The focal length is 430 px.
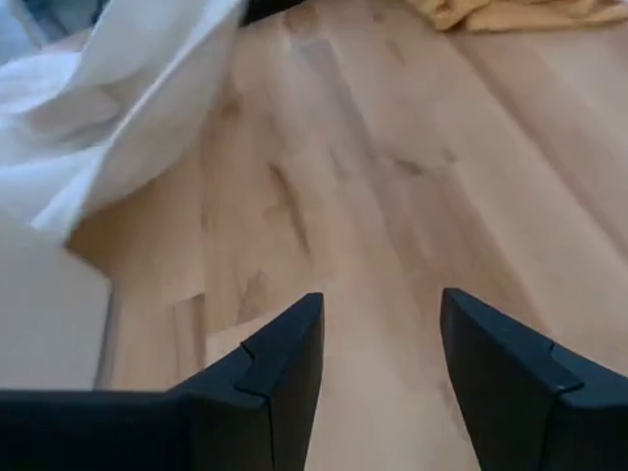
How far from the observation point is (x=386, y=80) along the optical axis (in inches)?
13.08

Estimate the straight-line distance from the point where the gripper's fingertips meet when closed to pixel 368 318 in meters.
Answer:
0.117

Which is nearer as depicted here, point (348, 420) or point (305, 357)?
point (305, 357)

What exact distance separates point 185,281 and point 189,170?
0.106 meters

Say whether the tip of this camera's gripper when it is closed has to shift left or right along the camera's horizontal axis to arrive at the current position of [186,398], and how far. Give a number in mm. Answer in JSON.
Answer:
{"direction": "left", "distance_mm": 29}

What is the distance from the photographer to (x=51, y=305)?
0.240m

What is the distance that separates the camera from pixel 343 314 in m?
0.228

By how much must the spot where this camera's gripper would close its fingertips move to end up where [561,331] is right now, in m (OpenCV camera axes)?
(0.096, 0.024, 0.077)

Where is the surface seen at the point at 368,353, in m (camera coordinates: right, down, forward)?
(0.028, 0.059, 0.211)

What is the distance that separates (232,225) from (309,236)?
60 millimetres

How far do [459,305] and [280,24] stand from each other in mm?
424

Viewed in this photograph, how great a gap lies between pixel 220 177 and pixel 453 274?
19.2 cm

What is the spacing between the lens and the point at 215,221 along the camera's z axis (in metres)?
0.302

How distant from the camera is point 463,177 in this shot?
0.254m

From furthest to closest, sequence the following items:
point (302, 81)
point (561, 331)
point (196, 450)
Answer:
point (302, 81), point (561, 331), point (196, 450)

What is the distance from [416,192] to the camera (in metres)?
0.259

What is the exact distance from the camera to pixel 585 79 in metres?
0.267

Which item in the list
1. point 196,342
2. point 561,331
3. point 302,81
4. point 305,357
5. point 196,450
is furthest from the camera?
point 302,81

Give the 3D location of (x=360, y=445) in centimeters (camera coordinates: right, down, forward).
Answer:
(2.1, 9.4, 18.8)

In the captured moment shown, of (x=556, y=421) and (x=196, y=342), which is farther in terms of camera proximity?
(x=196, y=342)

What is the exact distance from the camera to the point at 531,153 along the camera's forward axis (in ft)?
0.811

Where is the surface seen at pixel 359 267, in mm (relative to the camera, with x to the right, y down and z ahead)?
(26, 18, 242)

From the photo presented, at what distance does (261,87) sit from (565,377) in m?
0.368

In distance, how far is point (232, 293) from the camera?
0.857ft

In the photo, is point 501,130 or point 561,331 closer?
point 561,331

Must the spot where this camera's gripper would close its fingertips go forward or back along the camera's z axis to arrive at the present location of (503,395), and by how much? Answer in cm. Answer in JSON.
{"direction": "back", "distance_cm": 3.7}

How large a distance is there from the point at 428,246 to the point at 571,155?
102 millimetres
